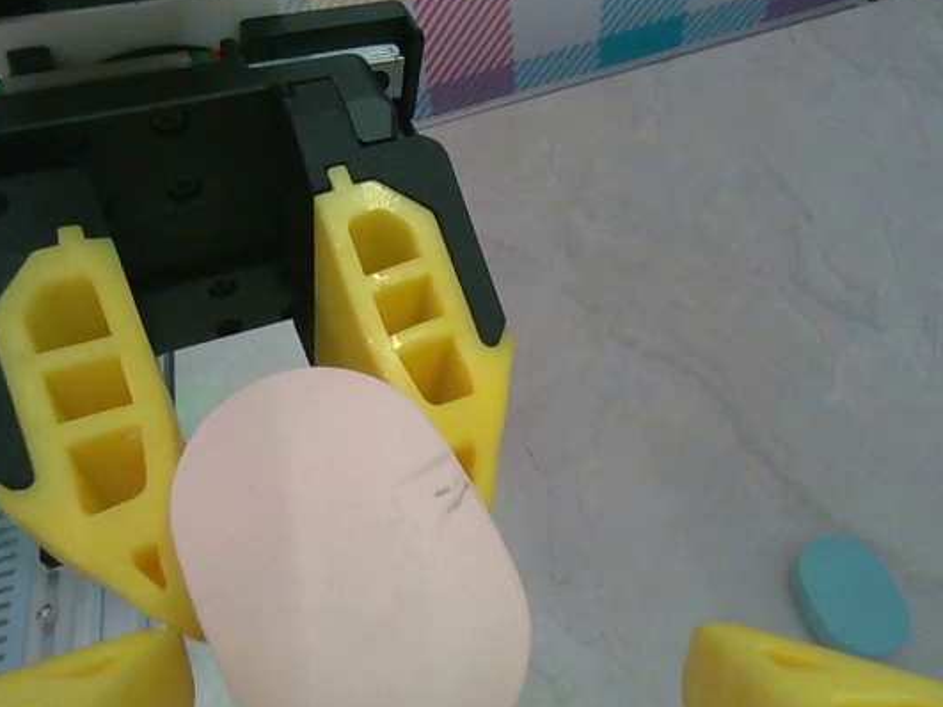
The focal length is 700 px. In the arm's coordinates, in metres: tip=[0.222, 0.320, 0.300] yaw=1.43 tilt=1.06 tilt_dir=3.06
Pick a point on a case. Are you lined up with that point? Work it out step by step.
Case: at (348, 585)
Where the gripper would land, going straight down: (436, 665)
Gap right in the picture ≈ -0.010 m
Gap up in the picture ≈ 0.008 m
Picture right, in the arm's axes = (cos(yaw), sin(yaw)) = (cos(1.43), sin(1.43)) = (0.140, 0.990)
Picture up, in the arm's axes = (-sin(yaw), cos(yaw)) = (-0.990, 0.140)
Move = gap right * picture right + gap up * picture up = -0.010 * (0.140, 0.990) + 0.008 * (-0.990, 0.140) = (-0.009, -0.009) m
New position = tip + move = (0.222, 0.320) + (-0.009, -0.009) = (0.213, 0.311) m
Distance to move = sqrt((-0.009)^2 + (-0.009)^2) = 0.013 m
Lined up (within 0.02 m)? 0.013 < 0.02, so yes
